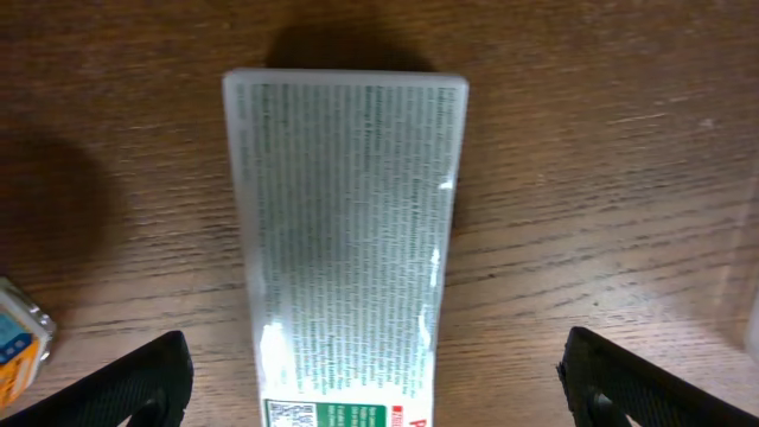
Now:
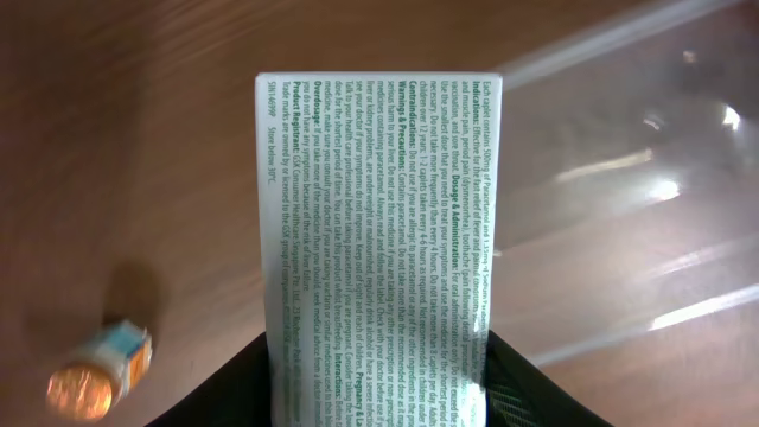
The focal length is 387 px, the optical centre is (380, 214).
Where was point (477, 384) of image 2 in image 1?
moved
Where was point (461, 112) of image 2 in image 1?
moved
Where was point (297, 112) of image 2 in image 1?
moved
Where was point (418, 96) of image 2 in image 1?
moved
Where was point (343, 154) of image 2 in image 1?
moved
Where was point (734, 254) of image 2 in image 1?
out of view
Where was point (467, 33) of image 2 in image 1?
out of view
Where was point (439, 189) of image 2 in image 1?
moved
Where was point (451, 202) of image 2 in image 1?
moved
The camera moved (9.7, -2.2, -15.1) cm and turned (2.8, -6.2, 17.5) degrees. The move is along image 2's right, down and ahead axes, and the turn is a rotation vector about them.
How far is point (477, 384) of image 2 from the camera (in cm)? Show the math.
In image 1: it moved, so can't triangulate
Estimated depth ~ 8.3 cm
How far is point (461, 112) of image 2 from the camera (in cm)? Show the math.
In image 1: it moved, so can't triangulate
Estimated depth ~ 7.9 cm
